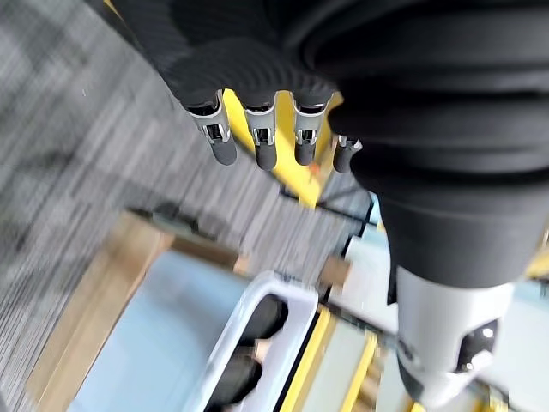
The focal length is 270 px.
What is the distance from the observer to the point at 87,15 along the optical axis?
516mm

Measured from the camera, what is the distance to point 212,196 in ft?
3.143

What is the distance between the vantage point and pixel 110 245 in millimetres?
669

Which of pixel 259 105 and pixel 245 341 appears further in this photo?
pixel 245 341

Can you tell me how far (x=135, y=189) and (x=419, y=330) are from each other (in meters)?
0.773

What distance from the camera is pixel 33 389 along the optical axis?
628mm

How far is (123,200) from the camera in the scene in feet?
2.277

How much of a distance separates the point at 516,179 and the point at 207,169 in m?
0.911

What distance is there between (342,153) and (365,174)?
93 mm

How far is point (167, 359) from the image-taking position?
0.501 m

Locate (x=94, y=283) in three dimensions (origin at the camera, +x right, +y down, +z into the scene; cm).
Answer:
(-44.8, 15.0, 64.9)

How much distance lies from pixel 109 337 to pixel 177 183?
0.443 m

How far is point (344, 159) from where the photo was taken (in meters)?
0.155

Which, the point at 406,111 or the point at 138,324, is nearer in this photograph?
the point at 406,111

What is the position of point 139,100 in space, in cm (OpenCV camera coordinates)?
(-34.1, -29.1, 65.0)

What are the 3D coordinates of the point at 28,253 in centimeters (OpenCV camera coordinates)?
(-53.1, 6.8, 56.4)

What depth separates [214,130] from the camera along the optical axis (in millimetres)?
139

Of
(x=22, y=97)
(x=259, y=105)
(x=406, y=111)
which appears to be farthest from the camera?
(x=22, y=97)

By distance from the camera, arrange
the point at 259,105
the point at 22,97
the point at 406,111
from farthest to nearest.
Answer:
the point at 22,97, the point at 259,105, the point at 406,111

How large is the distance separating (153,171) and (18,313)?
436 mm

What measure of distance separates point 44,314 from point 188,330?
1.296 ft

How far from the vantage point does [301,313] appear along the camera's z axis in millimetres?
727
